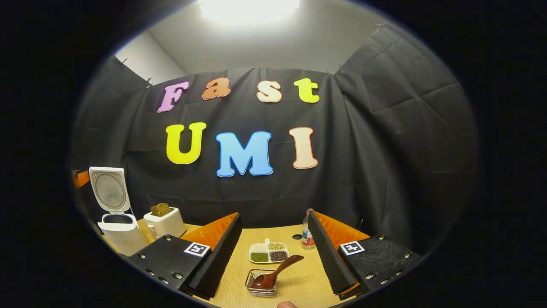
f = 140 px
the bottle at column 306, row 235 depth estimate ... 42.7 cm
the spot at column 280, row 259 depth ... 35.4 cm
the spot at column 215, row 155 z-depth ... 78.5 cm
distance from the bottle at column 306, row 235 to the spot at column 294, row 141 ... 61.8 cm
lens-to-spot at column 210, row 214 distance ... 72.3 cm
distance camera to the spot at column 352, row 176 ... 74.7 cm
